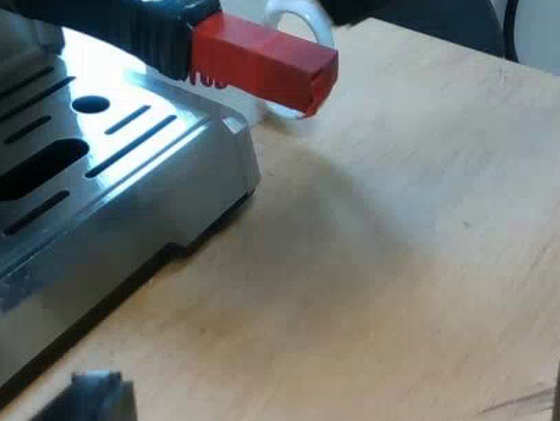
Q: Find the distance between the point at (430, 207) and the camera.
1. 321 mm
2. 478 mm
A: 2
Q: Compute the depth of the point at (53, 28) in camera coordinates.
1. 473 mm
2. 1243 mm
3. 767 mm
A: 1
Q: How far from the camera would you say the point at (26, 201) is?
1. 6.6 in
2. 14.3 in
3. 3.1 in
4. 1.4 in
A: 2
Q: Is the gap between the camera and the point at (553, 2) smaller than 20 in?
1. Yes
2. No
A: 2
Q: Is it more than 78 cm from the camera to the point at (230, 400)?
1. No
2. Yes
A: 1
